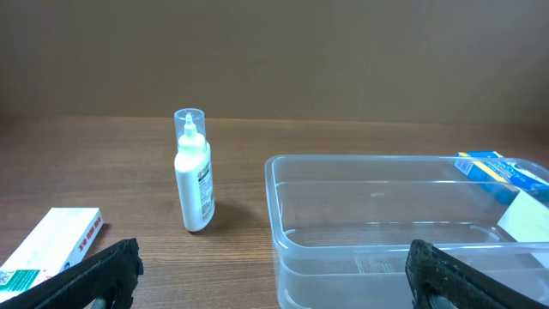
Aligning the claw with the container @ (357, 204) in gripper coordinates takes 9.9 cm right and 13.0 cm down.
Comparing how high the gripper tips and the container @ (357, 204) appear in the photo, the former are lower.
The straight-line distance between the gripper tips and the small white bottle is 21.0 cm.
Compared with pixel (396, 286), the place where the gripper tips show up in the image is higher.
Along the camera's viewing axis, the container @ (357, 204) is 33.8 cm out.
